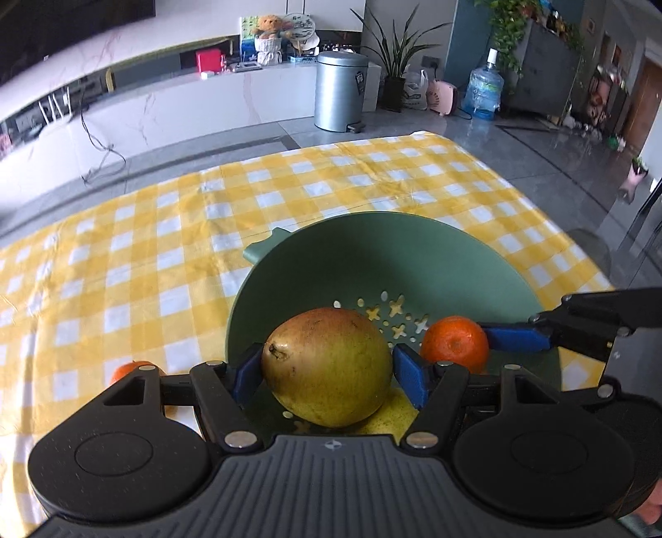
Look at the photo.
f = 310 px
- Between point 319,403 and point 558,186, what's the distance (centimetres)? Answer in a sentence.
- The distance separating point 319,403 and point 558,186 is roughly 190.3 cm.
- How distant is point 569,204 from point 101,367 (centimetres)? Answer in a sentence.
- Measured in 3D, the distance from point 101,367 to point 569,204 is 187.6 cm.
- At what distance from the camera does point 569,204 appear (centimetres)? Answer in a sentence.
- Measured from the camera, point 569,204 is 126.6 cm away.
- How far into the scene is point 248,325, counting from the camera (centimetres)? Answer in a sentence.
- Point 248,325 sits 16.5 cm from the camera.
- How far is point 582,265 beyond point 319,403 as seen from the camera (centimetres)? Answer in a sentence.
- The offset in depth of point 582,265 relative to point 319,403 is 20.4 cm.
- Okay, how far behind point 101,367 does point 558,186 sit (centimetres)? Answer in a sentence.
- From the viewpoint, point 558,186 is farther than point 101,367 by approximately 117.5 cm.
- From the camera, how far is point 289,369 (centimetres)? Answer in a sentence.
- Point 289,369 has a depth from the camera of 12.1 cm.
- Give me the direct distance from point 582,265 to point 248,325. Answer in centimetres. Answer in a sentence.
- The 3D distance between point 582,265 and point 248,325 comes to 42.7 cm.
